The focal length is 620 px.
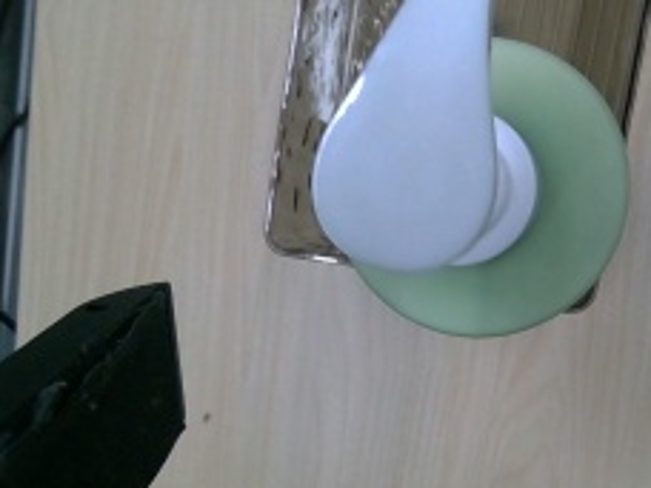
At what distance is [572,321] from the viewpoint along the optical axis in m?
0.325

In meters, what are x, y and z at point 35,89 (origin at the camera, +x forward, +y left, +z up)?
(0.451, 0.189, 0.102)

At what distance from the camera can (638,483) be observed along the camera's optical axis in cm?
31.5

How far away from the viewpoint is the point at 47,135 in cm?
45.0

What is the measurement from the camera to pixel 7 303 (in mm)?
1303

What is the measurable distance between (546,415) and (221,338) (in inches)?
8.19

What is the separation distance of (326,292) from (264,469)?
0.125m

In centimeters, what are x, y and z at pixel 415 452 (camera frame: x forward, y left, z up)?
(36.4, -5.4, -12.5)

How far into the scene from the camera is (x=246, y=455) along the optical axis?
0.408m

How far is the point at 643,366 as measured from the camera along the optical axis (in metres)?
0.311

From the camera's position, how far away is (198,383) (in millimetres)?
418

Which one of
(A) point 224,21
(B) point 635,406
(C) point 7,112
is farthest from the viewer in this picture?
(C) point 7,112

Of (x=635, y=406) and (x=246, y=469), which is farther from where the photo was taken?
(x=246, y=469)

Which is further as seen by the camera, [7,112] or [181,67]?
[7,112]

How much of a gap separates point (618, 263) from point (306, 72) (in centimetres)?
18.9

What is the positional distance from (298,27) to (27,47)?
3.674ft

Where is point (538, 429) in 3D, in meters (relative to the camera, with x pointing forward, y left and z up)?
(0.335, -0.121, -0.106)

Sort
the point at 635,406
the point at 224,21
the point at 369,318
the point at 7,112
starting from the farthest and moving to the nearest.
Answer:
the point at 7,112 → the point at 224,21 → the point at 369,318 → the point at 635,406

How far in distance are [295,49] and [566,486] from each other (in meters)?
0.275

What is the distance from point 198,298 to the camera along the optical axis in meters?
0.414

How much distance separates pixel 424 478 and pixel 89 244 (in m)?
0.268

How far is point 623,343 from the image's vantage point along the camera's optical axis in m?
0.315

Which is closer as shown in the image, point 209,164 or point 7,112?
point 209,164
